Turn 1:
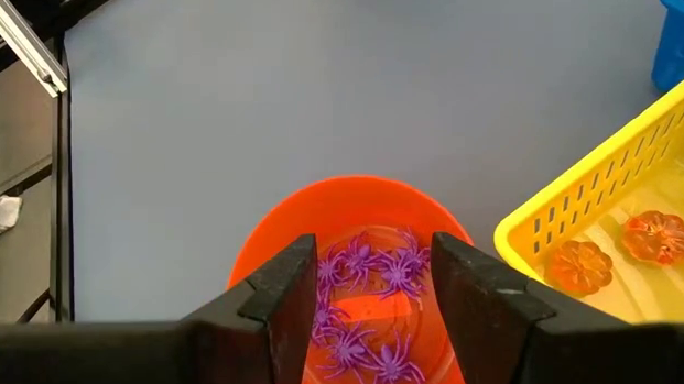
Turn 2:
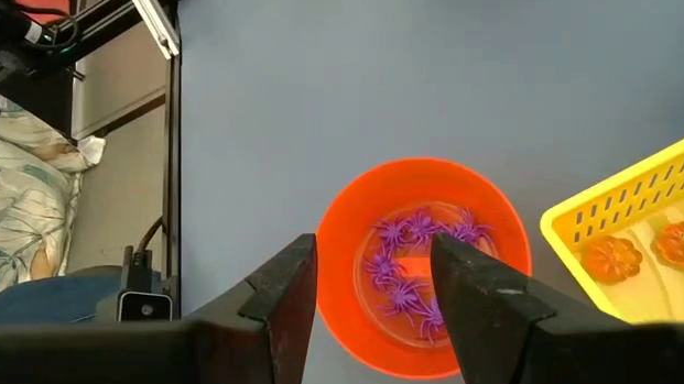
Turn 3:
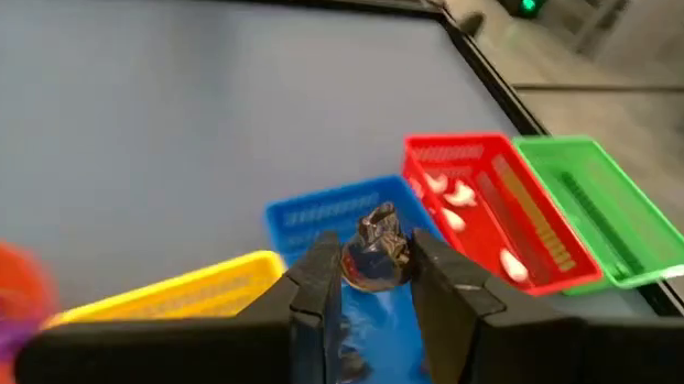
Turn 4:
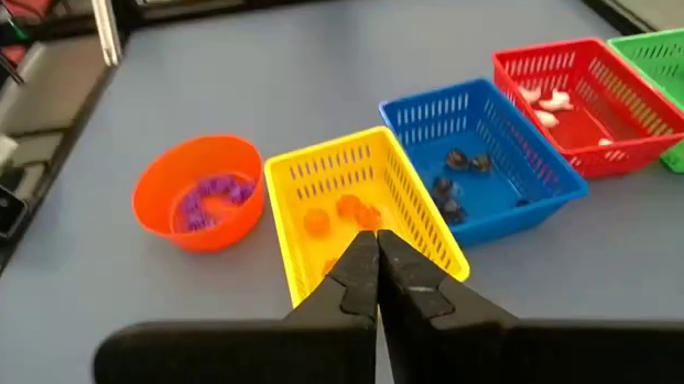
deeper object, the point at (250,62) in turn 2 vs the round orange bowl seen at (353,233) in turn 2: the point at (250,62) in turn 2
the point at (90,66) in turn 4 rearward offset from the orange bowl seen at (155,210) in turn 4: 245 mm
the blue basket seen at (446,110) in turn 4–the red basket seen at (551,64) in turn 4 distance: 134 mm
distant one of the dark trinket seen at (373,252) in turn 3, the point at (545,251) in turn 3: the point at (545,251) in turn 3
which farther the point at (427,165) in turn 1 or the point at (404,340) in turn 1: the point at (427,165) in turn 1
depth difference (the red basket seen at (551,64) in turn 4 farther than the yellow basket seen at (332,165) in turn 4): 61 mm
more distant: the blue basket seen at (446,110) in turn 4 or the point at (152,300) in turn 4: the blue basket seen at (446,110) in turn 4
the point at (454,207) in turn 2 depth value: 230 mm
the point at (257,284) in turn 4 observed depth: 293 mm
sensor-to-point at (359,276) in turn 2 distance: 240 mm
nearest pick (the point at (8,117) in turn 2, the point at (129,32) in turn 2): the point at (129,32) in turn 2
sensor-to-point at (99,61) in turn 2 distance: 2506 mm
